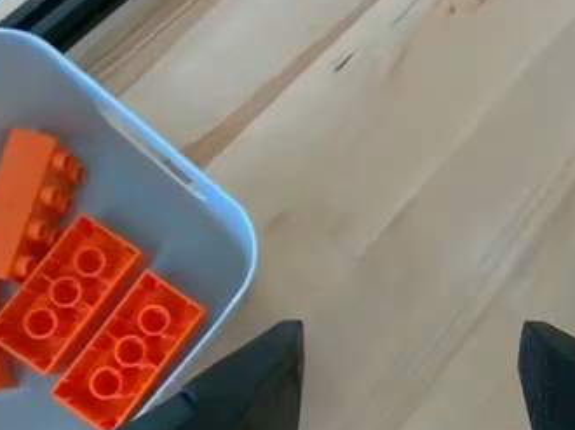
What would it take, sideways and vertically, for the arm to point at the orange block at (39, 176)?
Needs 6.1 inches left and 0.1 inches up to point at the orange block at (39, 176).
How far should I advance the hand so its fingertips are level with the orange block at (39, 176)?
Around 5.7 inches to go.
